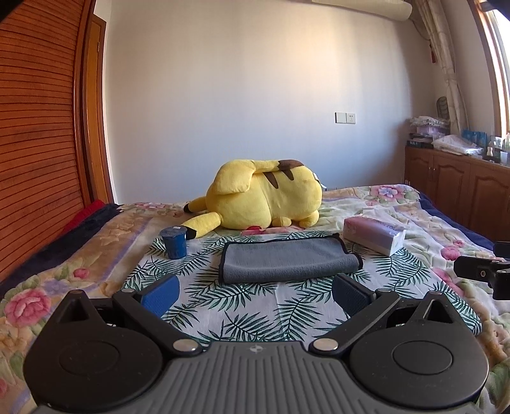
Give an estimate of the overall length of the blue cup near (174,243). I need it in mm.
82 millimeters
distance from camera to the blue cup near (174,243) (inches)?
21.2 inches
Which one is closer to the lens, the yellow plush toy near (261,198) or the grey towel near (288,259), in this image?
the grey towel
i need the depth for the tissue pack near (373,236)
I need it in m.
0.539 meters
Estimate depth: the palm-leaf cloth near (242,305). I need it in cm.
39.1 centimeters
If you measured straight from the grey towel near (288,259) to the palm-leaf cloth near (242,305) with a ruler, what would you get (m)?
0.170 meters
